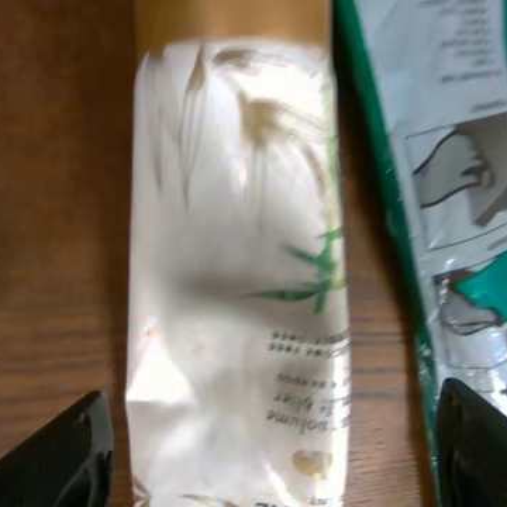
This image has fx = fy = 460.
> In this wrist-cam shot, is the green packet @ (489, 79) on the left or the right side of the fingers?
right
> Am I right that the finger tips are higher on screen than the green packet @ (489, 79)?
No
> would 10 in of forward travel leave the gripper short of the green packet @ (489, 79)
No
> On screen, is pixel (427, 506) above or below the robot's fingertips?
Below
